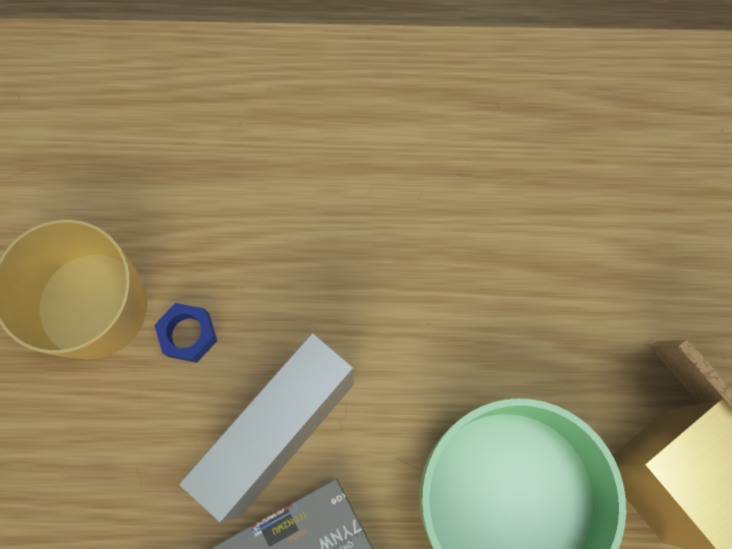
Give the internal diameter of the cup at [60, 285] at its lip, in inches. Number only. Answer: 2.3
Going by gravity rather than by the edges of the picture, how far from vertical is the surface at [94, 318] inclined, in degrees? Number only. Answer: 90
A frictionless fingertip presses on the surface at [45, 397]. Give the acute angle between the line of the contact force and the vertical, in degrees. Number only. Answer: 0
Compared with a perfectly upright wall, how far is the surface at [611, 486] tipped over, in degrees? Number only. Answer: 2
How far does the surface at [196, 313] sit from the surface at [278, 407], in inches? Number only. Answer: 3.4
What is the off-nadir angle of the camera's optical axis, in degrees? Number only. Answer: 14
